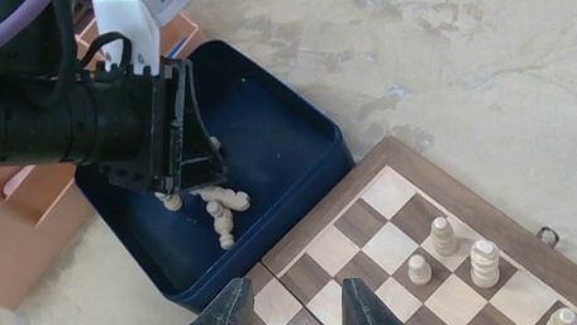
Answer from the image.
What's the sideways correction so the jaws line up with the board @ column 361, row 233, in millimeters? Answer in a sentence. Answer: For the fingers to line up with the board @ column 361, row 233, the hand should shift 45 mm right.
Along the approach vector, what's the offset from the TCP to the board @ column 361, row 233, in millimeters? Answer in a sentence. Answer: The approach-axis offset between the TCP and the board @ column 361, row 233 is 174 mm.
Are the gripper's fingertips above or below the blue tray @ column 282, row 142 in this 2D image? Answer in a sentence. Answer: In the 2D image, the gripper's fingertips are below the blue tray @ column 282, row 142.
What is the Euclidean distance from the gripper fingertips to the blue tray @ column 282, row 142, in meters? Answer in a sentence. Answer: The straight-line distance between the gripper tips and the blue tray @ column 282, row 142 is 0.358 m.
